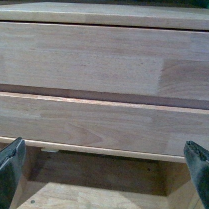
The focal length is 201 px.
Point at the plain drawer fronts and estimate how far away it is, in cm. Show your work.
Location: (101, 61)
Edge pixels: (103, 92), (107, 27)
Size in pixels = √((107 - 103)² + (92 - 27)²) = 65 px
True size ≈ 12.5 cm
Distance = focal length · true size / size in pixels = 201 · 12.5 / 65 = 38.7 cm
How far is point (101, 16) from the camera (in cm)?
33.1
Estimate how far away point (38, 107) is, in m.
0.446
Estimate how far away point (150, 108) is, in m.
0.412
